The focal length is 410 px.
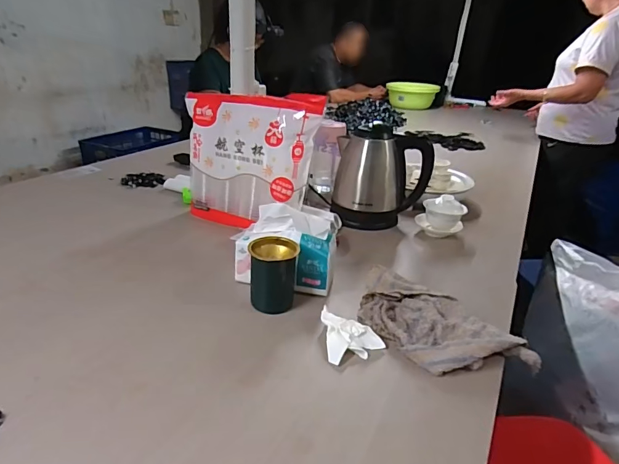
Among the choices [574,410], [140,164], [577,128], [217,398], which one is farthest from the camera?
[577,128]

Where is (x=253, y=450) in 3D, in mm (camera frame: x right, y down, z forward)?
(-59, 227, 423)

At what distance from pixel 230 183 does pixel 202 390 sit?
1.662 ft

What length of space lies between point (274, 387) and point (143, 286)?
330mm

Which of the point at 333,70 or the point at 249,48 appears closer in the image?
the point at 249,48

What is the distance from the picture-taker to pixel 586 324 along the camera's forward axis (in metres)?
0.947

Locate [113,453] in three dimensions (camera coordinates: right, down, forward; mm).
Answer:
(-201, 227, 404)

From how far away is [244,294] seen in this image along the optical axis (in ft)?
2.207

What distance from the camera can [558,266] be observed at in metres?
1.124

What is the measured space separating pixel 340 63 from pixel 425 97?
24.38 inches

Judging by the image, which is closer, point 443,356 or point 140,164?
point 443,356

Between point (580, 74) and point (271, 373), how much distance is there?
1818mm

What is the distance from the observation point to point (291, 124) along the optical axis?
2.612 ft

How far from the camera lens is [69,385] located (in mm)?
474

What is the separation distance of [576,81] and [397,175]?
1.267 meters

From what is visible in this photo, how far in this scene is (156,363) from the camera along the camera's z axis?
521 millimetres

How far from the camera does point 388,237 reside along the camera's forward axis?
0.910 m

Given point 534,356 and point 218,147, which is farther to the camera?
point 218,147

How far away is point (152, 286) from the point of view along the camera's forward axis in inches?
27.37

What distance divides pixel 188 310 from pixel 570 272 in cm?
95.1

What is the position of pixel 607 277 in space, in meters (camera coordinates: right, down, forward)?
(0.658, 0.102, 0.967)

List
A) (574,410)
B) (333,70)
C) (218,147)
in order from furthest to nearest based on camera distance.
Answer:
1. (333,70)
2. (574,410)
3. (218,147)

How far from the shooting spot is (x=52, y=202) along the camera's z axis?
0.974m
